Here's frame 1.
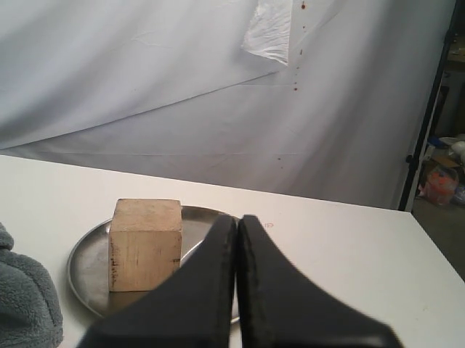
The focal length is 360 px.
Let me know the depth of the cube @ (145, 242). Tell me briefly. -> I'd say 0.395 m.
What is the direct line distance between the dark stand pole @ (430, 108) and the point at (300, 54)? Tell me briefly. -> Around 0.441 m, point to point.
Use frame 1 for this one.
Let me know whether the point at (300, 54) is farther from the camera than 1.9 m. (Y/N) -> N
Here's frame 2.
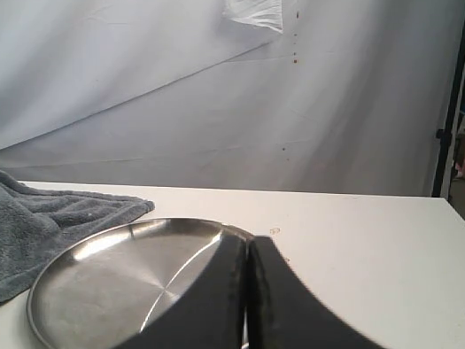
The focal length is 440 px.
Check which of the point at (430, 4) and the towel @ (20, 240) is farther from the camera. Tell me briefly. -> My answer is the point at (430, 4).
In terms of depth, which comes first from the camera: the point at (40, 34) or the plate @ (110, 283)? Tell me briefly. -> The plate @ (110, 283) is the nearer one.
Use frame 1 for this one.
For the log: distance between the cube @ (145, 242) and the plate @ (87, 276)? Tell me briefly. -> ~0.097 m
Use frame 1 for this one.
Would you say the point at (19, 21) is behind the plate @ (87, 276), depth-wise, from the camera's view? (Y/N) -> Y
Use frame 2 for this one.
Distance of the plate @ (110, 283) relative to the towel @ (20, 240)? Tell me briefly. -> ~0.112 m
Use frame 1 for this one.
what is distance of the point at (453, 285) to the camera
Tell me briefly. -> Roughly 0.497 m.
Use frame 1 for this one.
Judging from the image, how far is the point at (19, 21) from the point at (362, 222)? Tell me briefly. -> It comes to 1.128 m.
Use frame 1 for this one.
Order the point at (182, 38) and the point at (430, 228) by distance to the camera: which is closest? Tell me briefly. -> The nearer one is the point at (182, 38).
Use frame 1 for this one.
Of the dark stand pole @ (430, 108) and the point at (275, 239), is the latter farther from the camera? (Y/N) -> N
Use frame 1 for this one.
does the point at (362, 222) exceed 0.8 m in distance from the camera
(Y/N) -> N
